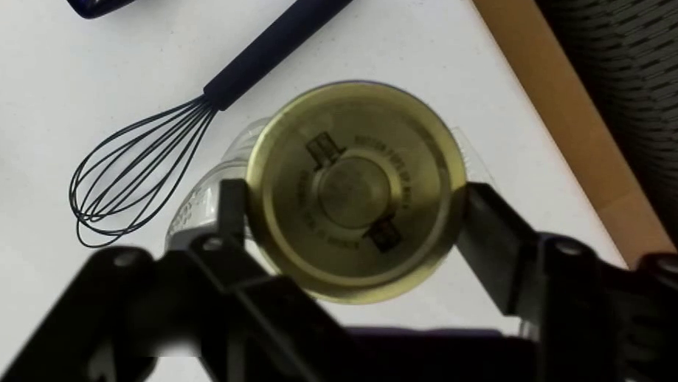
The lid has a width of 62 mm.
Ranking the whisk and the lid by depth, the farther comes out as the whisk.
